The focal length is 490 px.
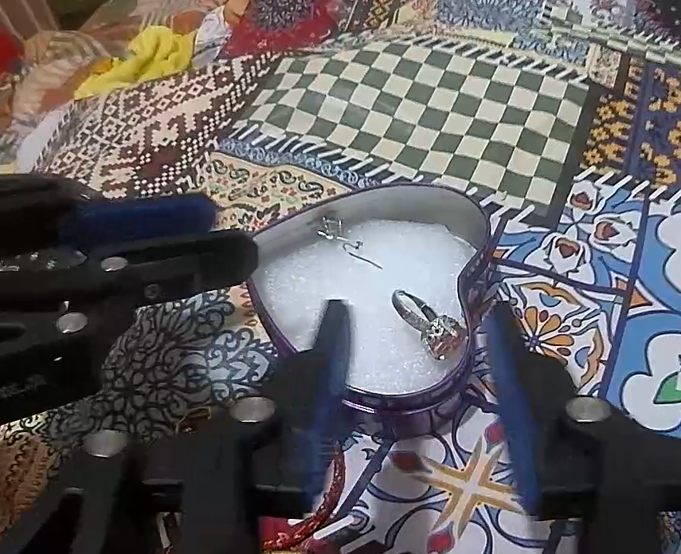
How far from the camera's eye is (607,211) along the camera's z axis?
0.213 metres

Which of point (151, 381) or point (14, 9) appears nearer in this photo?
point (151, 381)

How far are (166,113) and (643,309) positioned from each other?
12.88 inches

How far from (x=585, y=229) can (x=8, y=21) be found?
1975mm

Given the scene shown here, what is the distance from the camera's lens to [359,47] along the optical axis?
30.0 centimetres

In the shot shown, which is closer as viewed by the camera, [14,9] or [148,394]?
[148,394]

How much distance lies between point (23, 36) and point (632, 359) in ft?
6.640

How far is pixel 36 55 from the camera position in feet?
2.793

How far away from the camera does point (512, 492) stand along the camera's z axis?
0.149 metres

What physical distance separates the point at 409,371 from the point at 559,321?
0.076 m

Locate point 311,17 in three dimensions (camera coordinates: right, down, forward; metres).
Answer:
(-0.042, -0.310, 0.538)

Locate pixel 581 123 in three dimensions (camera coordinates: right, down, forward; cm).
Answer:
(13.3, -8.3, 24.0)

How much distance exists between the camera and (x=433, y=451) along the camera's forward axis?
16.8 cm

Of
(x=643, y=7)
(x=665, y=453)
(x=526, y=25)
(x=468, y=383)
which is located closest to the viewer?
(x=665, y=453)

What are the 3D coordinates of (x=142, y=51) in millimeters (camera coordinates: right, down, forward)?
(-291, -301, 603)

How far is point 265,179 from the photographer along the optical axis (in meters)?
0.264

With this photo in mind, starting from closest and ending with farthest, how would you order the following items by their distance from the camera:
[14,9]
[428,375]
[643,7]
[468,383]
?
[428,375] → [468,383] → [643,7] → [14,9]

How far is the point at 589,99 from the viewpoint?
0.802ft

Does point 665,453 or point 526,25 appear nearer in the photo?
point 665,453

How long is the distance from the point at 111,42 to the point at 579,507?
3.699 feet

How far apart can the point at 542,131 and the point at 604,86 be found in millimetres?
58

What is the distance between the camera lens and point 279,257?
0.658 feet

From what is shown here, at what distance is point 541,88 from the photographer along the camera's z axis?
0.829 feet
